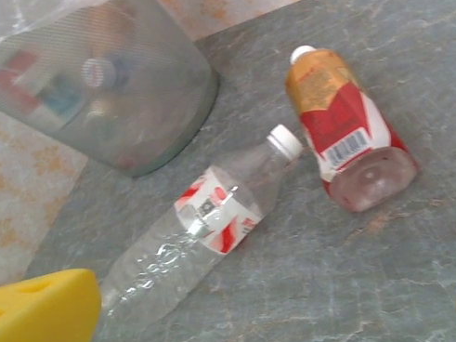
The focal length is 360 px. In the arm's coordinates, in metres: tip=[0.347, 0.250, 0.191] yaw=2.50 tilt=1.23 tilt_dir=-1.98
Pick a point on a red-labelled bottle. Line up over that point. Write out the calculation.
Red-labelled bottle: pixel (348, 131)
Spot straight below the gripper: below the image
Gap right in the image ≈ -0.009 m
Gap up in the image ≈ 0.142 m
Image right, in the arm's axes = (cos(yaw), sin(yaw)) = (cos(2.50), sin(2.50)) = (-0.801, 0.598)
Image up, in the arm's axes = (-sin(yaw), cos(yaw)) = (-0.598, -0.801)
Move = gap right × image right + gap up × image up = -0.009 × (-0.801, 0.598) + 0.142 × (-0.598, -0.801) = (-0.078, -0.119) m
Target = tip + move = (0.347, 0.250) + (-0.078, -0.119) = (0.269, 0.131) m
Length of the move = √((-0.078)² + (-0.119)²) = 0.142 m
Lined up to begin with (within 0.02 m)? 0.142 ≥ 0.02, so no
